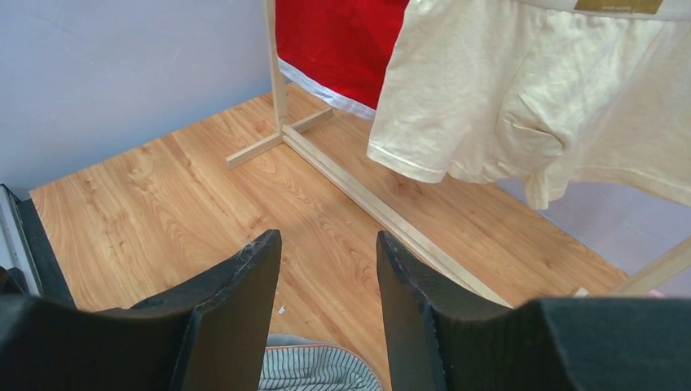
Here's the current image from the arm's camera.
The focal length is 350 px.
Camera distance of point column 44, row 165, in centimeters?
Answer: 66 cm, roughly.
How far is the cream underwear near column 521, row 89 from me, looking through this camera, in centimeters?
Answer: Roughly 29 cm from the viewpoint.
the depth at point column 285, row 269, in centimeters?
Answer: 56 cm or so.
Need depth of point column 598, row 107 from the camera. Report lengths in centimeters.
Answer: Maybe 28 cm.
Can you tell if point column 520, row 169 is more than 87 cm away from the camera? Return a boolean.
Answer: False
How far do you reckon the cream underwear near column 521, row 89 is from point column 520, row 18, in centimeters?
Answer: Somewhere around 6 cm.
